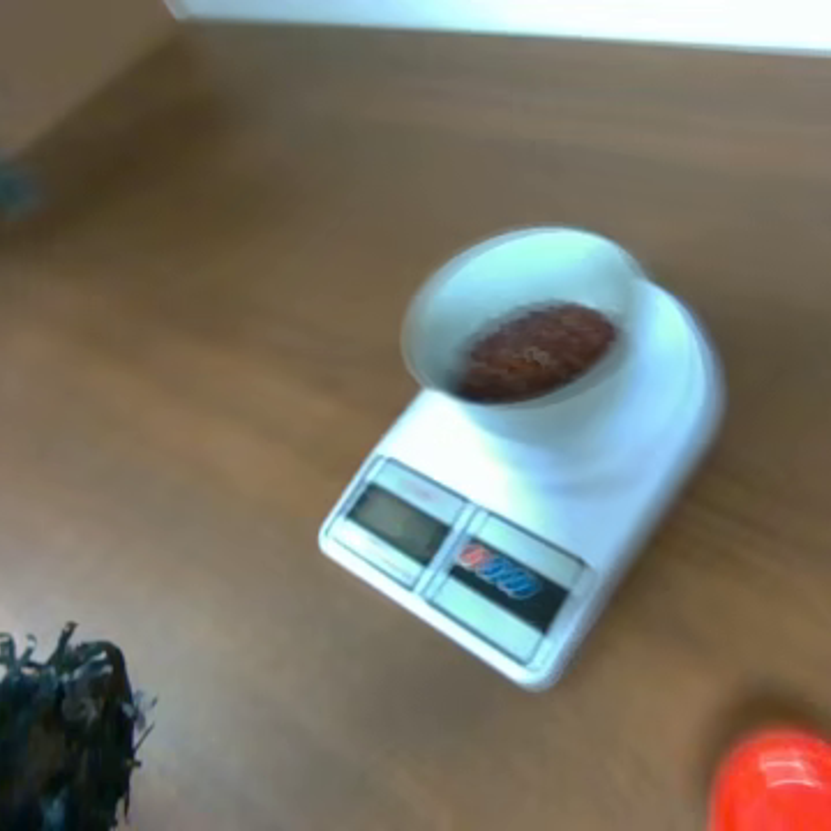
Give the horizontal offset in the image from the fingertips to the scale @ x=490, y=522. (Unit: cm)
0.7 centimetres left
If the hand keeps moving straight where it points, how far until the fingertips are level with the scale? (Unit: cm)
25.6 centimetres
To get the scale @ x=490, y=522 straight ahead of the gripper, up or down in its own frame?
down
